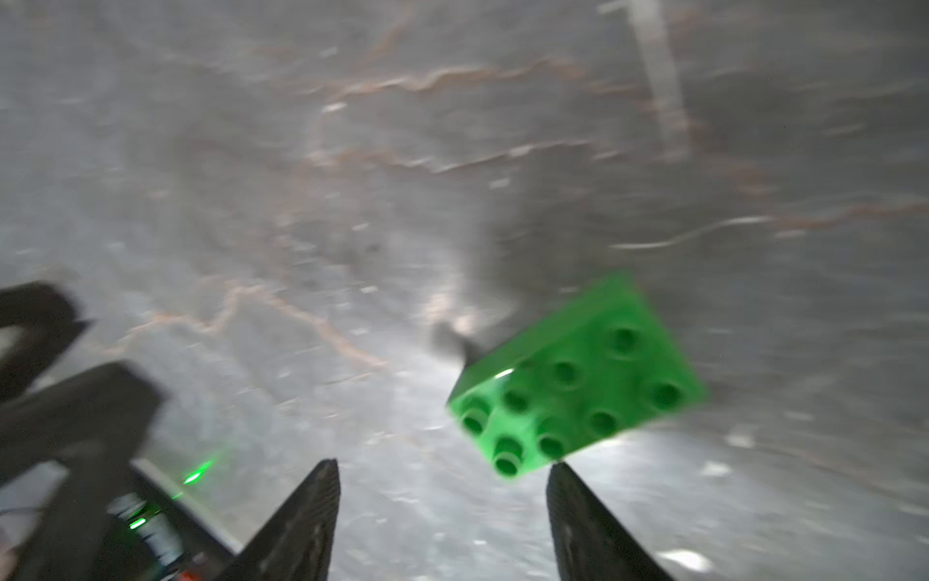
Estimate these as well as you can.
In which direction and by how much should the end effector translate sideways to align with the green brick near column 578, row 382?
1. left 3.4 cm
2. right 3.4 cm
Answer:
2
